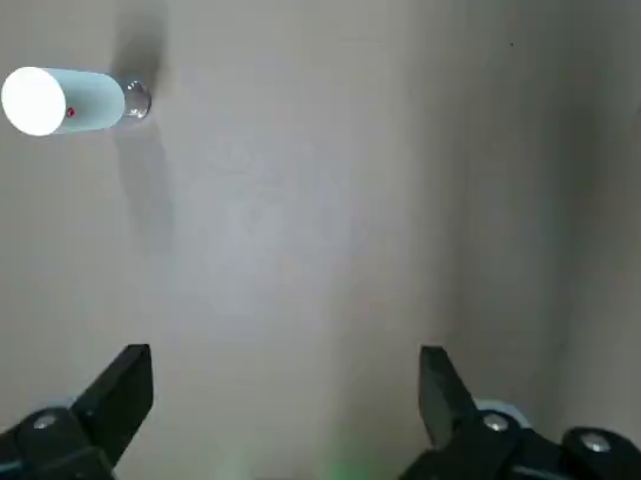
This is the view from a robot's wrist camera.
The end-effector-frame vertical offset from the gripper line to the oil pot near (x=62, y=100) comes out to 4.4 inches up.
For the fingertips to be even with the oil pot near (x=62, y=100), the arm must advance 9.8 inches.
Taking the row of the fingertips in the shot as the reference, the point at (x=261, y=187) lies above it.
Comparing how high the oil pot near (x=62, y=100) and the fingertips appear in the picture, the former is higher.
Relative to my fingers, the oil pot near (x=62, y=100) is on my left.
